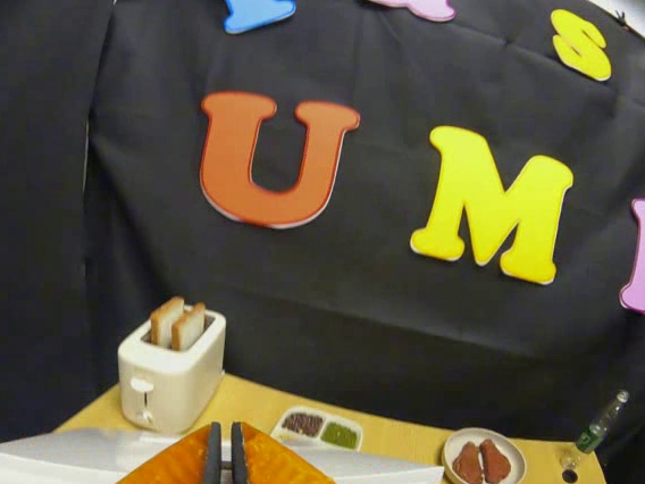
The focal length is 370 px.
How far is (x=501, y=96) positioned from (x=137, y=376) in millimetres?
854

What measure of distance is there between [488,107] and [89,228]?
0.898 meters

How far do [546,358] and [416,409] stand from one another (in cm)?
32.9

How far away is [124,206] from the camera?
67.0cm

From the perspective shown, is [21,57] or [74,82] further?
[74,82]

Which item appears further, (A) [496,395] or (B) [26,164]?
(A) [496,395]

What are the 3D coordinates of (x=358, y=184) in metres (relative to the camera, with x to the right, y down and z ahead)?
(0.069, -0.121, 0.669)

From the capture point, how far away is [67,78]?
1.792ft

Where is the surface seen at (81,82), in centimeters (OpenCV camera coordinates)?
(-48.0, -41.3, 57.9)

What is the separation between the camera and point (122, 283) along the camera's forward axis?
27.71 inches

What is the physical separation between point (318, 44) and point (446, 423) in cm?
94.3

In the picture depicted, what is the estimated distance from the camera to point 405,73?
638mm

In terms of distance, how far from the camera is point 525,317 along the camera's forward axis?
2.208ft

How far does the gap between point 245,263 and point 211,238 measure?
0.286 feet

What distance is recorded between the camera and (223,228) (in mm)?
678

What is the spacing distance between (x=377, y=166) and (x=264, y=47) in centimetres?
35.4

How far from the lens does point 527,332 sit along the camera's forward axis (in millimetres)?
673

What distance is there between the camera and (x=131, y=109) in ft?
2.093

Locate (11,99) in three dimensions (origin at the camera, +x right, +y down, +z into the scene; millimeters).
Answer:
(-548, -337, 443)

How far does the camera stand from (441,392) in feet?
2.257
